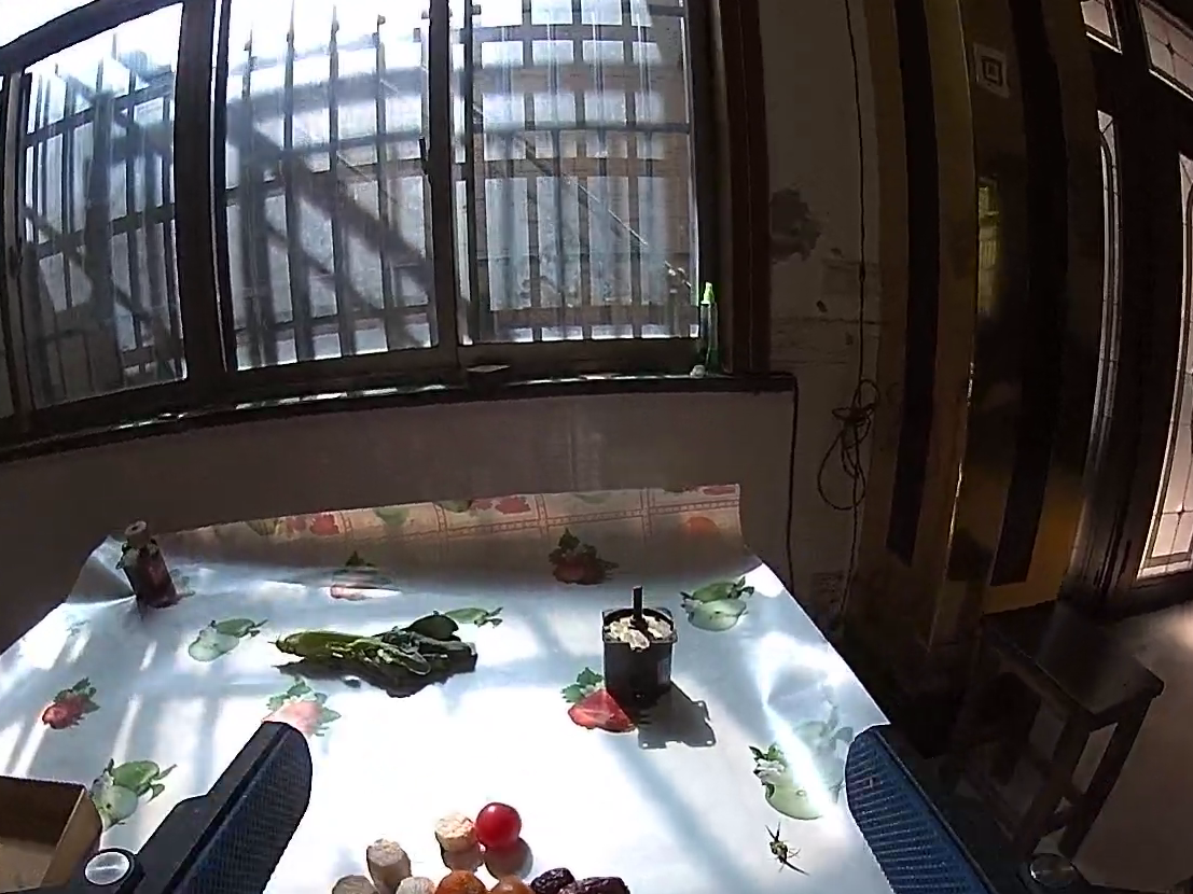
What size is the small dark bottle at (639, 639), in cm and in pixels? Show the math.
Actual size ≈ 9.9 cm
Edges: (639, 587), (639, 708)
Size in pixels = 708 - 587 = 121 px
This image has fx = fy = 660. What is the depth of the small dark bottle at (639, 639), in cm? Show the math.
Depth = focal length · actual size / size in pixels = 660 · 9.9 / 121 = 54.0 cm
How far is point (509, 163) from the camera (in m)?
1.298
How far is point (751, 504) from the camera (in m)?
1.525
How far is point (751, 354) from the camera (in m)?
1.400
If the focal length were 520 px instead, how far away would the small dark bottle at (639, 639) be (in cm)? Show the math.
Depth = focal length · actual size / size in pixels = 520 · 9.9 / 121 = 42.5 cm
